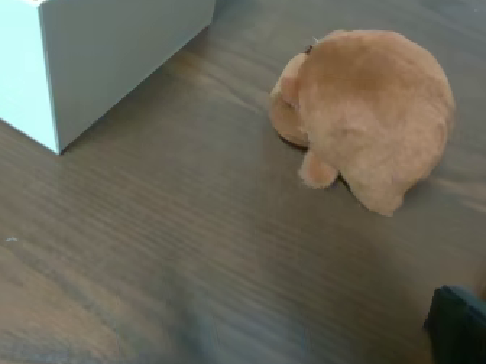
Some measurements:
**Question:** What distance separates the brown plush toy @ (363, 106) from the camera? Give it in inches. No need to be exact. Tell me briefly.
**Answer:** That's 10 inches.

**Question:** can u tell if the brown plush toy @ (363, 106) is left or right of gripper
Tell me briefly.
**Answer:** Right.

